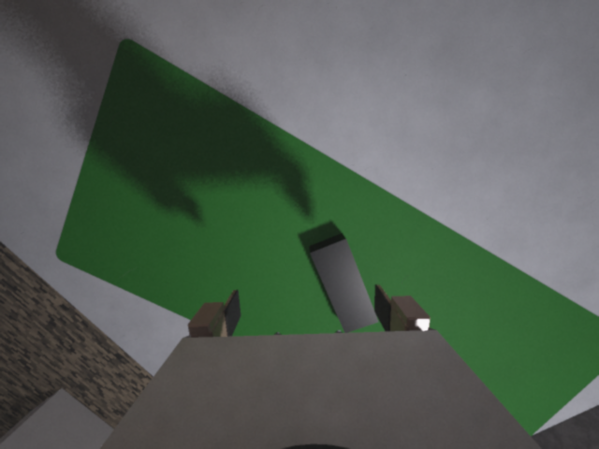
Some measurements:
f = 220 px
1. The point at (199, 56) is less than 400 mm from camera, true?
yes
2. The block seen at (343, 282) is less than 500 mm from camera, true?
yes
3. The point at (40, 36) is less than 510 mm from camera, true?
yes
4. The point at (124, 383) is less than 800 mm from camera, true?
no
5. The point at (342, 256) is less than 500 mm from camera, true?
yes
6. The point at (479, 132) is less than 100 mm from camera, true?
no
